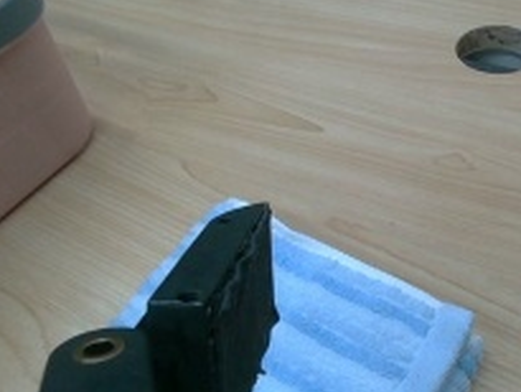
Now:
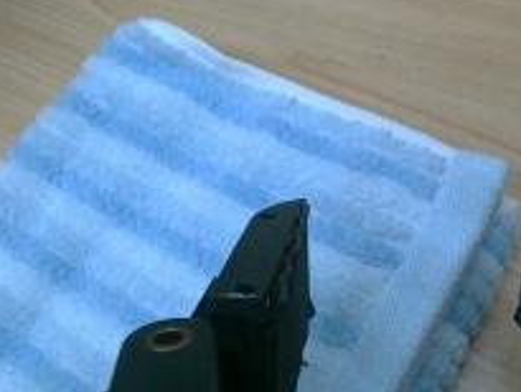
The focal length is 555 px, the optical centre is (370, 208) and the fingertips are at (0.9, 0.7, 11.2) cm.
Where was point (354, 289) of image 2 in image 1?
out of view
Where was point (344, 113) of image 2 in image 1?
[369, 273]
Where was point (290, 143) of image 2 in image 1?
[334, 292]
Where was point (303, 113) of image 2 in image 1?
[343, 271]
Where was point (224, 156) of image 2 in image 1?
[289, 298]
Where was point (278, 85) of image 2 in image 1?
[326, 251]
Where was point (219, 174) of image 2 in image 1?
[286, 311]
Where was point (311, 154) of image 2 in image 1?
[347, 300]
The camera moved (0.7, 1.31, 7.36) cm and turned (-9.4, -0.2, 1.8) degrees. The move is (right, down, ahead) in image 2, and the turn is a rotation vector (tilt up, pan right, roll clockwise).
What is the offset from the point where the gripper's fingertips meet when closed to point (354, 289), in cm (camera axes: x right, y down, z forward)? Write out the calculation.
In image 1: out of view, so can't triangulate
Depth by eye ≈ 11.3 cm
Right of the camera = (x − centre x) × depth / focal length = (354 − 370) × 11.3 / 555 = -0.3 cm
Down from the camera = (y − centre y) × depth / focal length = (289 − 208) × 11.3 / 555 = 1.6 cm
Offset = (right, down, depth) − fingertips = (-0.3, 1.6, 11.3) − (0.9, 0.7, 11.2) = (-1.2, 0.9, 0.1) cm
Between the fingers? yes
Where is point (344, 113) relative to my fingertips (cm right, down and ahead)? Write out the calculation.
In image 1: (369, 273)
Lens distortion: small
Corrected for the turn = (369, 273) rotated by (9.4, 0.2, -1.8) degrees = (372, 182)
Disparity in y = 182 − 113 = 69 px
Pixels from centre = 182 − 208 = -26 px
Depth = (focal length × move down − pixels from centre × move ahead) / disparity = (555 × 1.31 − (-26) × 7.36) / 69 = (727.05 − (-191.36)) / 69 = 918.41 / 69 = 13.3 cm
Right of the camera = (x − centre x) × depth / focal length = (344 − 370) × 13.3 / 555 = -0.6 cm
Down from the camera = (y − centre y) × depth / focal length = (113 − 208) × 13.3 / 555 = -2.3 cm
Offset = (right, down, depth) − fingertips = (-0.6, -2.3, 13.3) − (0.9, 0.7, 11.2) = (-1.5, -3.0, 2.1) cm
Between the fingers? no
